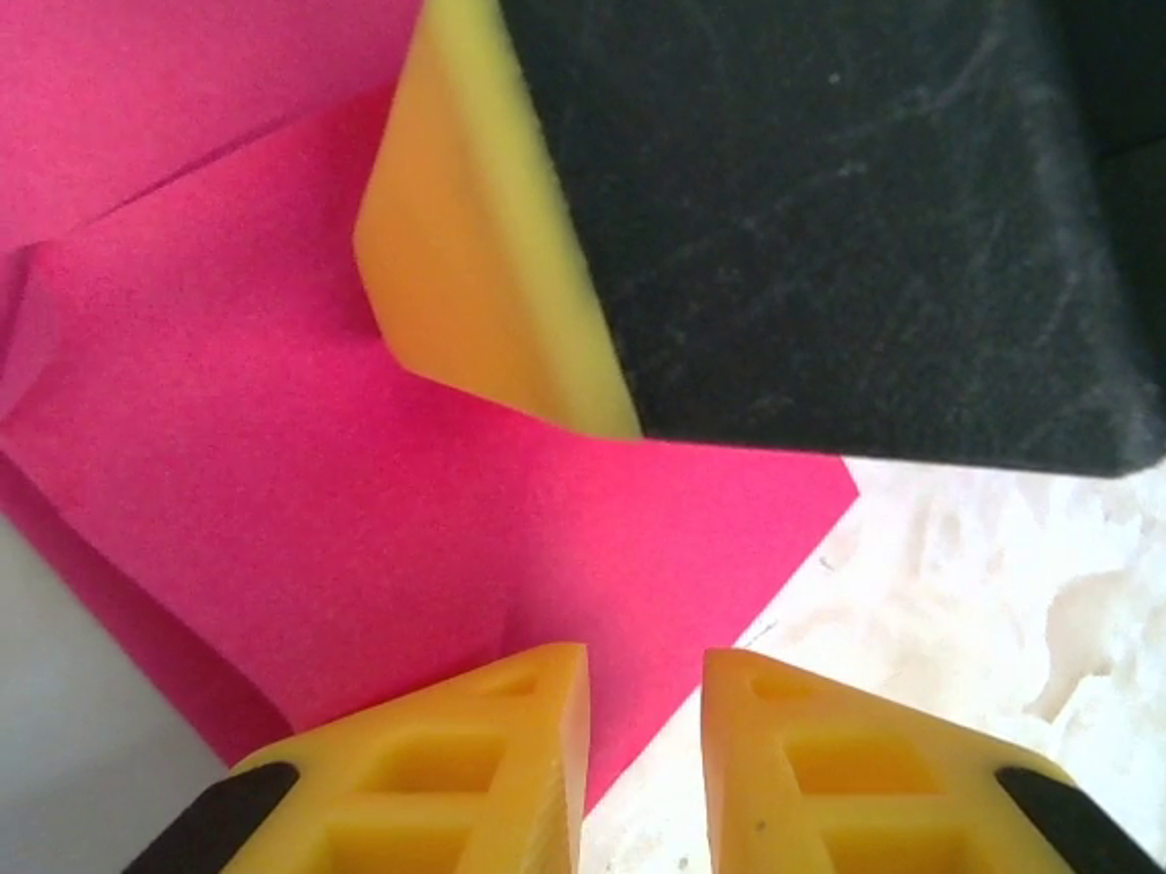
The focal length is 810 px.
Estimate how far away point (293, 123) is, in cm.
9.0
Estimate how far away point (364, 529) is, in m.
0.092
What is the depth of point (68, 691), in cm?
7.6
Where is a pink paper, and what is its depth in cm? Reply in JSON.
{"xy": [360, 531], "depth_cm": 9.2}
